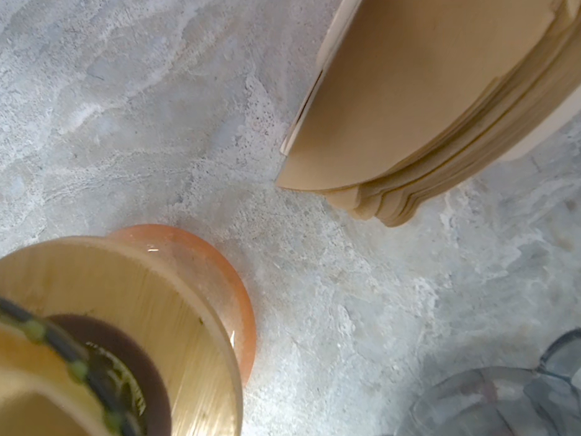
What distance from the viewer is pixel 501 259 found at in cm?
21.3

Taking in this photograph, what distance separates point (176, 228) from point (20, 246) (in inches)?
3.61

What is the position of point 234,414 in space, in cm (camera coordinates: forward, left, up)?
(12.1, 1.7, -5.4)

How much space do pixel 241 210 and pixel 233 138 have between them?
35mm

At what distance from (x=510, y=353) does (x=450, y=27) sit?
0.15m

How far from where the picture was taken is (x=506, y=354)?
0.22 meters

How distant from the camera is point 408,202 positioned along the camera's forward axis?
170 mm

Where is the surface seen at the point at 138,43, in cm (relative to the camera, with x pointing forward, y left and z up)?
(21.1, 8.0, 8.5)

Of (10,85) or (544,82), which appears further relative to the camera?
(10,85)

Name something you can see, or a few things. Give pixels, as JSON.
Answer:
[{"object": "dark green-rimmed cone", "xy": [101, 397]}]

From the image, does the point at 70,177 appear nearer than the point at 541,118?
No

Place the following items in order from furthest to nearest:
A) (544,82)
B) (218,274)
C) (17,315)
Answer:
(218,274) → (544,82) → (17,315)

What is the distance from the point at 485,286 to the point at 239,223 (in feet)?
0.41

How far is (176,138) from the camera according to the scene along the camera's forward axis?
214 millimetres

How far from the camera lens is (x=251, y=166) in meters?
0.21

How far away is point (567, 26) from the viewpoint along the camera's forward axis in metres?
0.12

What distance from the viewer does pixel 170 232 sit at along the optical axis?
215 mm

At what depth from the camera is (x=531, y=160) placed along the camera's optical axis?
0.21 meters
